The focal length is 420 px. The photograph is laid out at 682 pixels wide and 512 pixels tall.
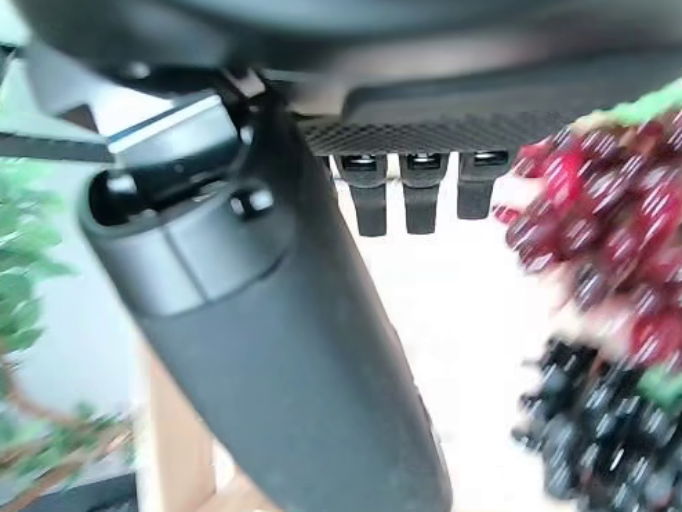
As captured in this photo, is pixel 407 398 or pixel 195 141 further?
pixel 407 398

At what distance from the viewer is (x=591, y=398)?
0.761 ft

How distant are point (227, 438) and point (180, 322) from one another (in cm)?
2.4

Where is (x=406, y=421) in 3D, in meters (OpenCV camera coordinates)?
(0.013, 0.034, 0.082)

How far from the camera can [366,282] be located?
7.6 cm

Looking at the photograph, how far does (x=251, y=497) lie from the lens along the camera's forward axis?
1.135 feet

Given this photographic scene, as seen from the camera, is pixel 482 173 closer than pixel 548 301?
Yes

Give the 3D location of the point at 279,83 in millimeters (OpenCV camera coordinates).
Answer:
(-8, -22, 56)

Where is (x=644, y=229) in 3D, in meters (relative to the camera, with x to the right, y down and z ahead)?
(0.160, -0.014, 0.211)

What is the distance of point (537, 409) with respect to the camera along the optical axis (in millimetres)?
262

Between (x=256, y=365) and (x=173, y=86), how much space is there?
39 millimetres

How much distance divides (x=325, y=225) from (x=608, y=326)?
226 millimetres

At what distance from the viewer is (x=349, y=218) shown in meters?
0.28

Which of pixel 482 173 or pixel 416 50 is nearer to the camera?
pixel 416 50

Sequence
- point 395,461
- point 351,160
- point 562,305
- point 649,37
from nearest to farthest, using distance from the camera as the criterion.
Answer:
point 649,37 < point 395,461 < point 351,160 < point 562,305

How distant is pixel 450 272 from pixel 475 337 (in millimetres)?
49

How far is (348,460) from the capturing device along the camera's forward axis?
0.250ft

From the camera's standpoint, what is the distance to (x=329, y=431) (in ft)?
0.24

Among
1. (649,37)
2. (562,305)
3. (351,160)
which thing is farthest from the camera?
(562,305)

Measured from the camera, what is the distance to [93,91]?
0.05m

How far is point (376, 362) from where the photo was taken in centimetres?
7.5
